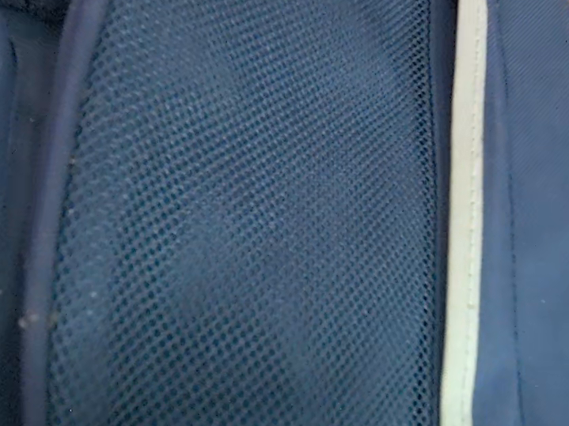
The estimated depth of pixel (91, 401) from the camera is 0.093 m.
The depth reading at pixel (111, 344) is 0.097 m.
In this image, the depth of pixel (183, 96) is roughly 0.117 m.
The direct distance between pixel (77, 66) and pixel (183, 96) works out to 0.021 m.
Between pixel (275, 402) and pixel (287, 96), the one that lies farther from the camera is pixel (287, 96).
